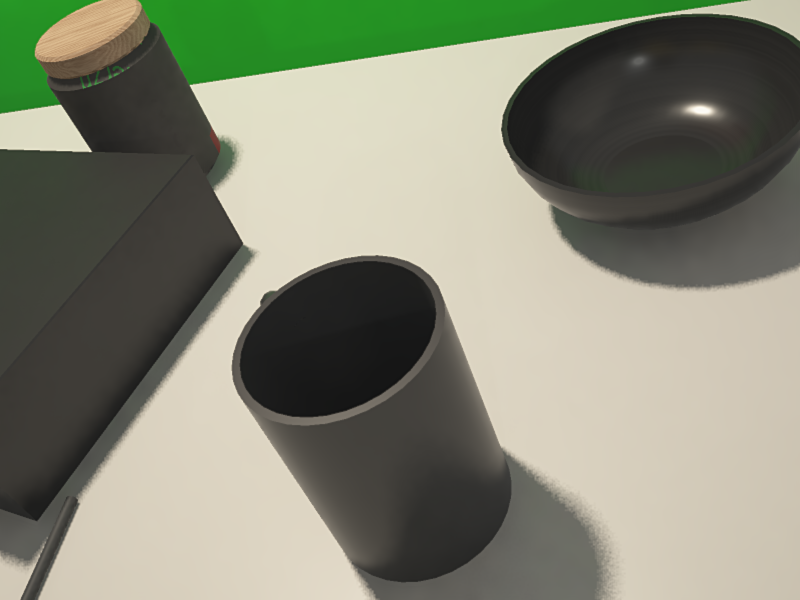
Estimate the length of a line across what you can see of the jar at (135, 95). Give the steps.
Physical size ~ 7.3 cm
Opposite edges: (76, 127), (181, 71)
Size in pixels = sqrt((181 - 76)**2 + (127 - 71)**2) = 119 px
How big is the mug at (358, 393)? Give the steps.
Physical size ~ 12.4 cm
Opposite edges: (311, 270), (430, 578)
Size in pixels = sqrt((430 - 311)**2 + (578 - 270)**2) = 330 px
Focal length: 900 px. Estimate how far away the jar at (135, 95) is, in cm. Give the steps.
Distance = focal length * physical size / size in pixels = 900 * 7.3 / 119 = 55.2 cm
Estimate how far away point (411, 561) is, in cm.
33.3
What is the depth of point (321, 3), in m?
0.846
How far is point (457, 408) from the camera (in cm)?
30.4
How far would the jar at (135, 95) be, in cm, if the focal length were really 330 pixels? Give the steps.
Distance = focal length * physical size / size in pixels = 330 * 7.3 / 119 = 20.2 cm
